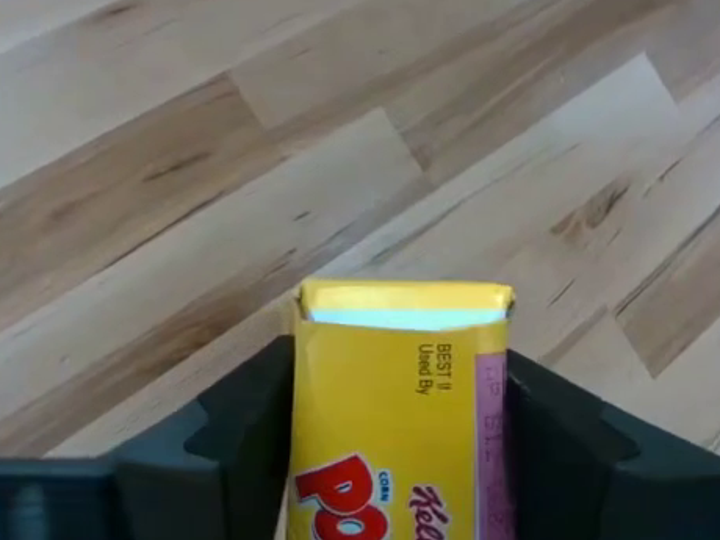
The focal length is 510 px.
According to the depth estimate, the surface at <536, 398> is eight centimetres from the camera.
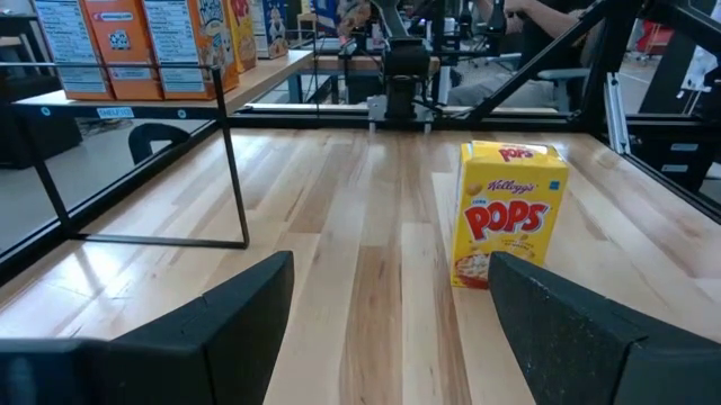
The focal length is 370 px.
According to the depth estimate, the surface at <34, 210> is two hundred nineteen centimetres from the camera.
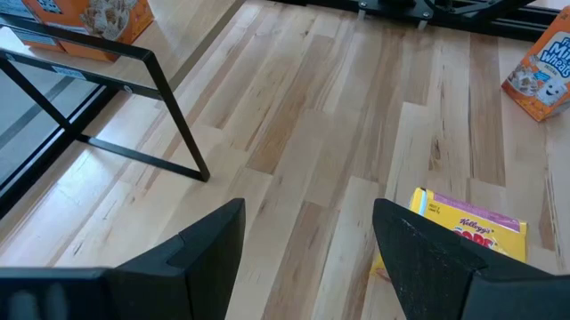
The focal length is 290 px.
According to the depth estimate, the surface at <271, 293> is twenty-eight centimetres from the camera.
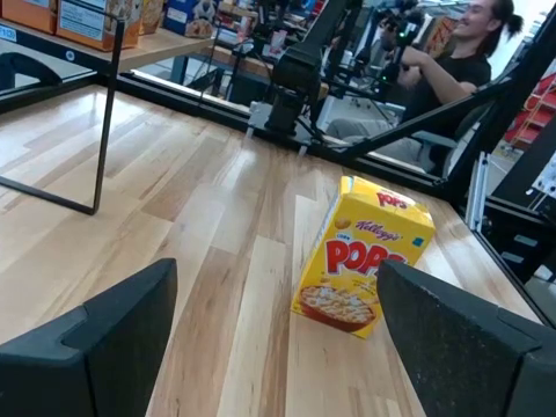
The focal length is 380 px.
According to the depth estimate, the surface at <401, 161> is eighty-four centimetres from the camera.
